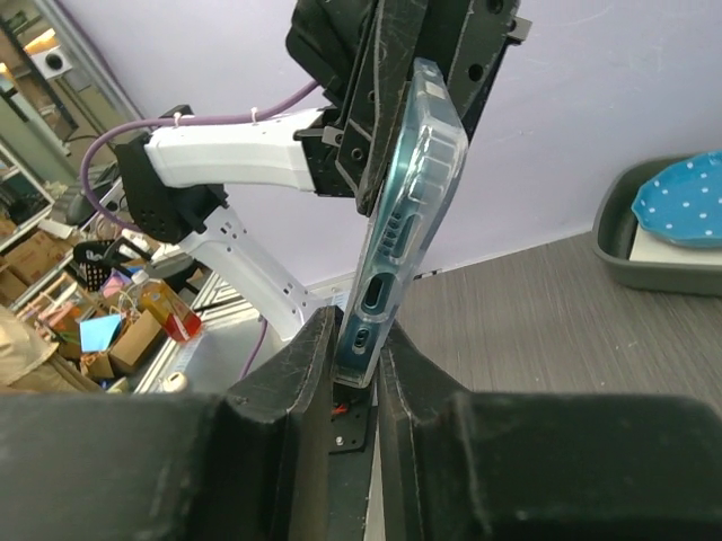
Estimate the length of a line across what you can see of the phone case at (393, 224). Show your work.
True size ~ 1.5 cm
Endpoints: (371, 218), (434, 235)
Apparent size = sqrt((434 - 371)**2 + (235 - 218)**2) = 65 px
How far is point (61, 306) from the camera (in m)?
2.847
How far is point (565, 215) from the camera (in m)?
0.775
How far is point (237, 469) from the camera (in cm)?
4.0
